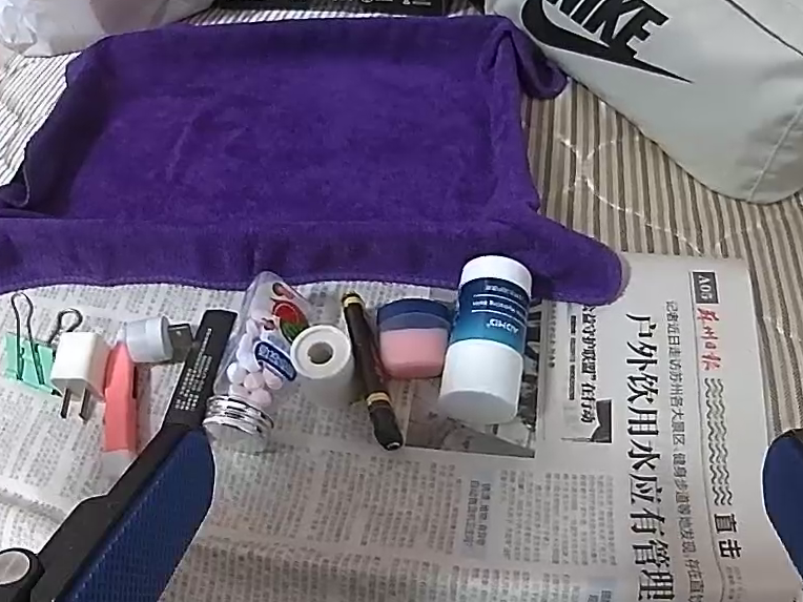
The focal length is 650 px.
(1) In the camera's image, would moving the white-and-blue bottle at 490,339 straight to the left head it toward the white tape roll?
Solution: yes
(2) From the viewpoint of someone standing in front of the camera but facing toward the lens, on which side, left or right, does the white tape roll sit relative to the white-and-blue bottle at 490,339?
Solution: right
